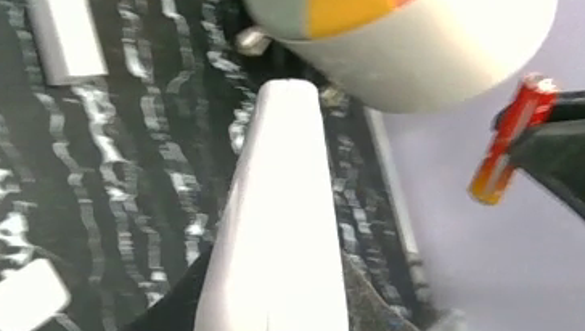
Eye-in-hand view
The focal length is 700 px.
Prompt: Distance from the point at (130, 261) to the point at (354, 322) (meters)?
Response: From the point at (354, 322) to the point at (130, 261) it is 0.417 m.

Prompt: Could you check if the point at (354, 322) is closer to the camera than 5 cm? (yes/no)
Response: no

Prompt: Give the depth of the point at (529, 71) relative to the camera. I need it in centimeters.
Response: The range from the camera to the point at (529, 71) is 78.9 cm.

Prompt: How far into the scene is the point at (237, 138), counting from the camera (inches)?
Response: The z-distance from the camera to the point at (237, 138) is 24.7 in.

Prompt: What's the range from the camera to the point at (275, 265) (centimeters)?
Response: From the lens, the point at (275, 265) is about 8.8 cm away.

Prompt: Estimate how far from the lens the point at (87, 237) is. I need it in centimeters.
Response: The point at (87, 237) has a depth from the camera of 47.5 cm.

